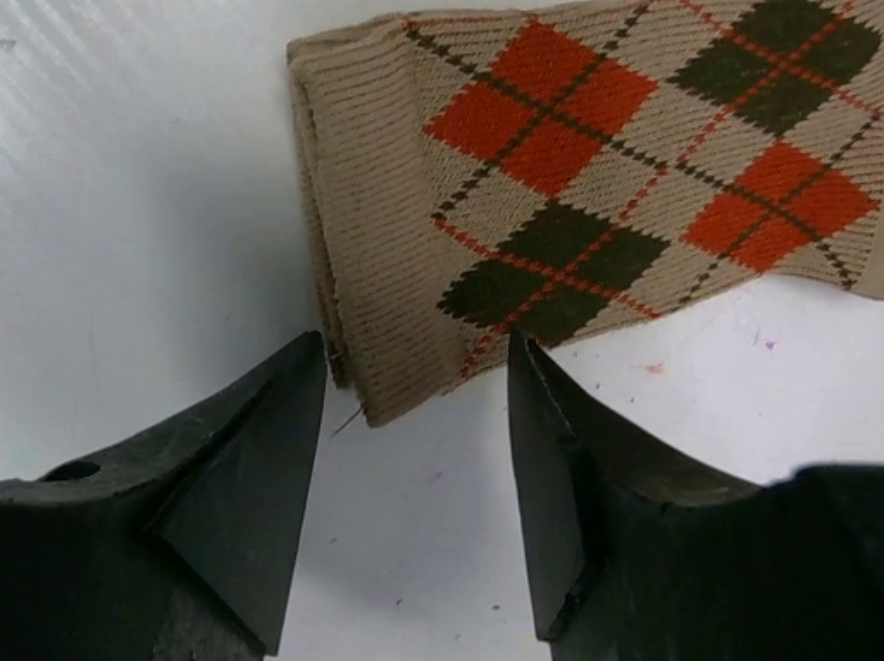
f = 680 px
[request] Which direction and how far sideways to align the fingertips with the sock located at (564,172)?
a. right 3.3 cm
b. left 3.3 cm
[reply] a
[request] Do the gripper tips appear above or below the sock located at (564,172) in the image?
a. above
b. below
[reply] b
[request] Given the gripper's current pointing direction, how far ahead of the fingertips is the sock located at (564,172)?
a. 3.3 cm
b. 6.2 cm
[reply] a
